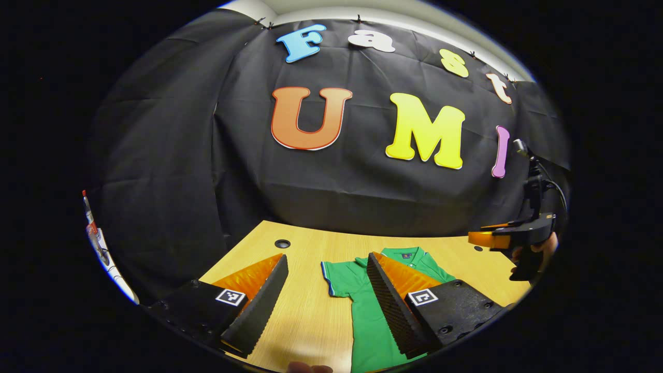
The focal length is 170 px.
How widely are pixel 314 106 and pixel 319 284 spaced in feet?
2.073

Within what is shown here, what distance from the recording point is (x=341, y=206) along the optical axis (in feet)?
1.965

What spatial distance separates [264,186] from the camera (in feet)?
1.941

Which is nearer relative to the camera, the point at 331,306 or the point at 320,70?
the point at 331,306

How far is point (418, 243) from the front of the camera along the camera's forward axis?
1.806ft

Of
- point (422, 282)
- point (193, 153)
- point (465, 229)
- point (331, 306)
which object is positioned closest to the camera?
point (422, 282)

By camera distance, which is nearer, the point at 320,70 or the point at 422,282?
the point at 422,282

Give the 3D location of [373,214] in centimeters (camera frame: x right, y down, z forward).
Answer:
(15.8, 10.3, 59.4)

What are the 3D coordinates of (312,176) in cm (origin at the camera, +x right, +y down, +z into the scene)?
(-6.4, -5.1, 58.0)

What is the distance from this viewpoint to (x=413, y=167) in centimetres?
53.9

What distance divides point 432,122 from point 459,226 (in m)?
0.516

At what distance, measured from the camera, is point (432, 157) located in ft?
1.713

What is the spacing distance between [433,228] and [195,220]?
0.961 m

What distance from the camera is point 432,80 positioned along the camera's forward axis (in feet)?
1.466

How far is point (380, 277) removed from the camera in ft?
0.338

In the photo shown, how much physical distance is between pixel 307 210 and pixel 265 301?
53.7cm

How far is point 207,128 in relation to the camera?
0.455 metres

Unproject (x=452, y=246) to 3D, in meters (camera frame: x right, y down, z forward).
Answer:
(0.490, 0.261, 0.496)

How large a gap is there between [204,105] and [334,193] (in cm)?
63.8

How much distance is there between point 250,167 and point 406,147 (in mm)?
575

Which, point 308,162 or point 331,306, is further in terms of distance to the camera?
point 308,162

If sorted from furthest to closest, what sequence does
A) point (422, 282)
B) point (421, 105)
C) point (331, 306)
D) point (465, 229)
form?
point (465, 229) > point (421, 105) > point (331, 306) > point (422, 282)

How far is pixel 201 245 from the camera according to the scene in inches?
19.30
